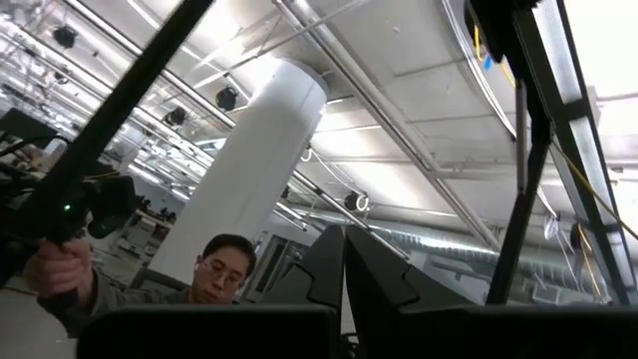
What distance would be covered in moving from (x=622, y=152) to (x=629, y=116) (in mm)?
369

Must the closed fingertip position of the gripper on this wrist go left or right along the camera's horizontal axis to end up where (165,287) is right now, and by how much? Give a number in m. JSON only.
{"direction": "left", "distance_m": 0.514}

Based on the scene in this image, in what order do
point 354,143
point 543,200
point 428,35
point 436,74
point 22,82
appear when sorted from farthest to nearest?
point 22,82, point 354,143, point 543,200, point 436,74, point 428,35

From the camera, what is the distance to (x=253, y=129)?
9.522 feet

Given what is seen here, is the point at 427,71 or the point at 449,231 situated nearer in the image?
the point at 427,71

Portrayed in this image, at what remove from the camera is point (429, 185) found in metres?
4.11

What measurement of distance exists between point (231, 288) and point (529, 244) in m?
4.07

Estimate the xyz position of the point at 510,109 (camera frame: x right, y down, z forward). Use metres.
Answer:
(1.531, -0.569, 2.538)

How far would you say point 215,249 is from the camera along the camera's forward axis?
908 mm

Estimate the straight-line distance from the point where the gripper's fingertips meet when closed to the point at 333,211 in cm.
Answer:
539.8

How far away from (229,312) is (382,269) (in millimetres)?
46

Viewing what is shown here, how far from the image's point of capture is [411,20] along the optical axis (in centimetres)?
226.3

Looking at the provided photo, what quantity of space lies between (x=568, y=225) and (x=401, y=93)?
2.35 m

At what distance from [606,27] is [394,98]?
1515 mm

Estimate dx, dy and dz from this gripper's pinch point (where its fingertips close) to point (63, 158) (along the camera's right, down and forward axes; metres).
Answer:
(-0.198, -0.036, 0.128)

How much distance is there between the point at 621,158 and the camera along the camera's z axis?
238.3 cm

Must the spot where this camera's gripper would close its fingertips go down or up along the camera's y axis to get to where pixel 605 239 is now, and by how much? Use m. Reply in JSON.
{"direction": "down", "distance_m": 0.382}

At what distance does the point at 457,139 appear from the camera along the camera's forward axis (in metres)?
3.13

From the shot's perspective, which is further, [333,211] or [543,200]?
[333,211]

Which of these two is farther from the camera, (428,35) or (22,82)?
(22,82)

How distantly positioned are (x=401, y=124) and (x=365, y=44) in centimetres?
90.4

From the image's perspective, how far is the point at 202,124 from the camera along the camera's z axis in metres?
5.23

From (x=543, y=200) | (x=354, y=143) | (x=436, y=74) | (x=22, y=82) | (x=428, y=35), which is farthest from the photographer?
(x=22, y=82)

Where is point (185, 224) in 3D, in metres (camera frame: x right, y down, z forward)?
(-1.078, 0.359, 2.655)

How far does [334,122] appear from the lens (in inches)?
147.87

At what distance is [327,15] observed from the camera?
6.985ft

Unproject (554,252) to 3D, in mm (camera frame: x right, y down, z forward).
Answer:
(2799, 842, 3774)
